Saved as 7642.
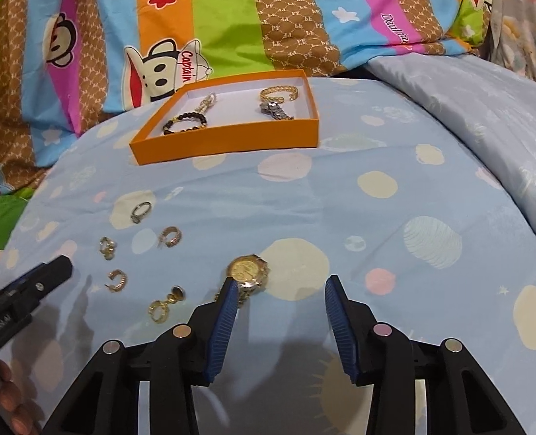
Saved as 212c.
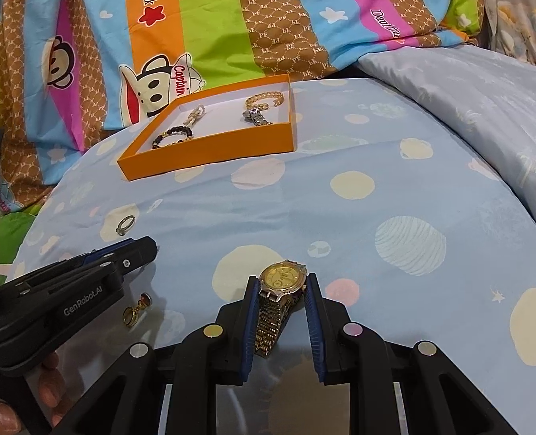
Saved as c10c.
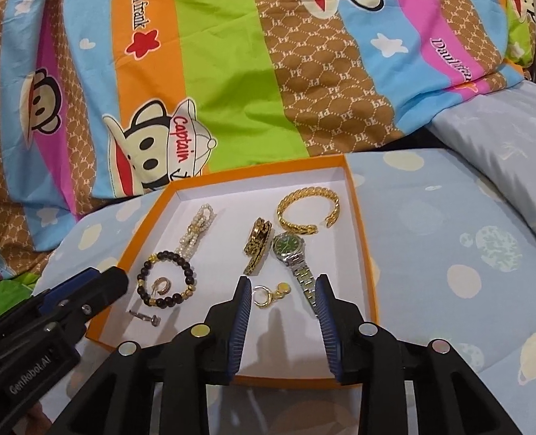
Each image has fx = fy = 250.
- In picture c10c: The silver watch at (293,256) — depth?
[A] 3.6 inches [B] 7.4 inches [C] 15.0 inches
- B
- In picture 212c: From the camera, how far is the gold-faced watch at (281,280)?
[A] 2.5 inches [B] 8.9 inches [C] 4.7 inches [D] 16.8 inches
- C
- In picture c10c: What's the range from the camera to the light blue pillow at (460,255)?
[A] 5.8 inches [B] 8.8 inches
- A
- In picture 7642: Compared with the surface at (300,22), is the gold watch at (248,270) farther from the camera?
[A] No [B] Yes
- A
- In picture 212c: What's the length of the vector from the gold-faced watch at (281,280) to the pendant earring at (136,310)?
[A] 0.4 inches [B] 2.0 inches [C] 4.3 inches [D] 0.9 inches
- C
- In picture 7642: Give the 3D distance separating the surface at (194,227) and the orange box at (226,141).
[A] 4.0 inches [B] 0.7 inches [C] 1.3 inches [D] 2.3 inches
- A
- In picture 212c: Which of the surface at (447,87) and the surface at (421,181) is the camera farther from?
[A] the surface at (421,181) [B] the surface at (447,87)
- B
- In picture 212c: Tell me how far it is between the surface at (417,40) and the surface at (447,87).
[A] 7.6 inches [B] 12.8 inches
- B
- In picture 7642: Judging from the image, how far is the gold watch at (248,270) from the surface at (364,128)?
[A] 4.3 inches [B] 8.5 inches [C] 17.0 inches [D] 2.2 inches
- B
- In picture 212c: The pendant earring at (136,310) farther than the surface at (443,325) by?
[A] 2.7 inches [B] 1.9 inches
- B
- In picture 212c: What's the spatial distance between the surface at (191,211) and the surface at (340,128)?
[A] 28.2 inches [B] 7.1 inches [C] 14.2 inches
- B
